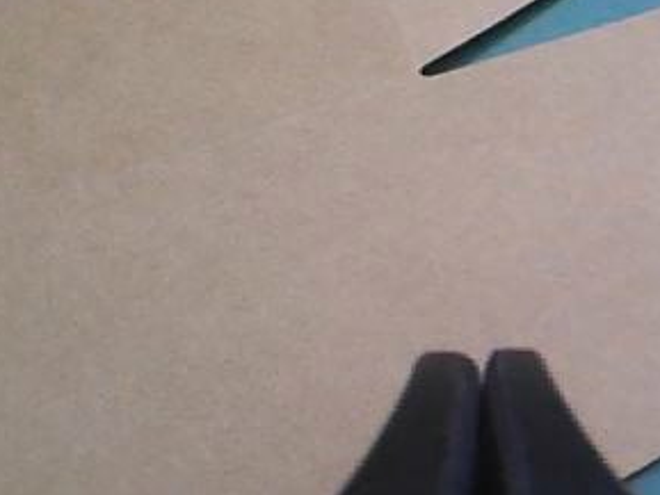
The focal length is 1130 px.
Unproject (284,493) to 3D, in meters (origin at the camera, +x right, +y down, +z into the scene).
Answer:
(-0.008, 0.046, 0.221)

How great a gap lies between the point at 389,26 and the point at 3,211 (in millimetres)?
92

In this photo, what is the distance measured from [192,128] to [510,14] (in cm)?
7.6

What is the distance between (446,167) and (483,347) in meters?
0.040

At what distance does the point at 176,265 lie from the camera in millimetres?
240

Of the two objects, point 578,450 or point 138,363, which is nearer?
point 578,450

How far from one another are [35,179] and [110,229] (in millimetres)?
21

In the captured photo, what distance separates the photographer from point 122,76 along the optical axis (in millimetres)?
257

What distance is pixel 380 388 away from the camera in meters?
0.226

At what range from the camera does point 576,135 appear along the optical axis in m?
0.241

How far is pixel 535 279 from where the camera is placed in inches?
9.06

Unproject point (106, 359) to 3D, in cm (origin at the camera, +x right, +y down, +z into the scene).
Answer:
(-4.4, 2.2, 23.5)

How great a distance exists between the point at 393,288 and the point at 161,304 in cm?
4.7

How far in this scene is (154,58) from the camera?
0.258 m

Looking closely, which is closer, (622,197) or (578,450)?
(578,450)

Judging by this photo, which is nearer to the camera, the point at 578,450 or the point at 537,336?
the point at 578,450

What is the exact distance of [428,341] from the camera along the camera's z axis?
0.748 ft

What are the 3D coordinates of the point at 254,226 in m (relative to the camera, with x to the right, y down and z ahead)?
(-0.016, -0.004, 0.241)

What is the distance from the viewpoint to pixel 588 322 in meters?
0.226

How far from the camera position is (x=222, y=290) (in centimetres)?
23.7

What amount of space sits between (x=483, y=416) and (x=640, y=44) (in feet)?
0.545
